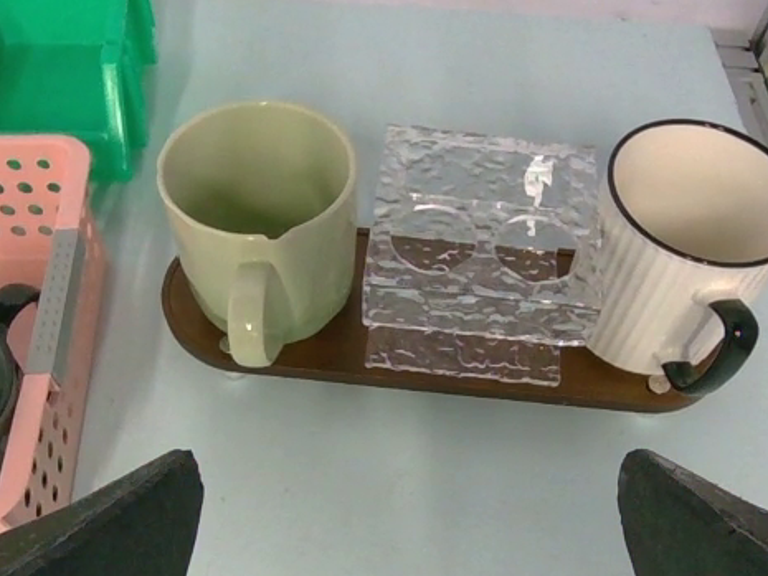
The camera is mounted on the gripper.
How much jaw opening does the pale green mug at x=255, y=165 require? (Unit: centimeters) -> 7.9
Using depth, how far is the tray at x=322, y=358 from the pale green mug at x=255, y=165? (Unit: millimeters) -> 101
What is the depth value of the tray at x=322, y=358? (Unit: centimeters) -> 36.3
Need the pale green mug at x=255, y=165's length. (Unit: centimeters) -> 11.3
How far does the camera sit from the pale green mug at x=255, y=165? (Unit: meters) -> 0.350
